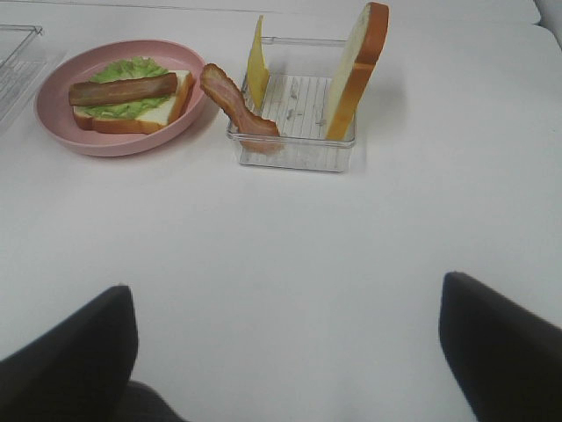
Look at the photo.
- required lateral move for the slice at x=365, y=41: right
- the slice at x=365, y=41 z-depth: 0.404 metres
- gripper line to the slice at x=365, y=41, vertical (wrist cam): up 0.059 metres
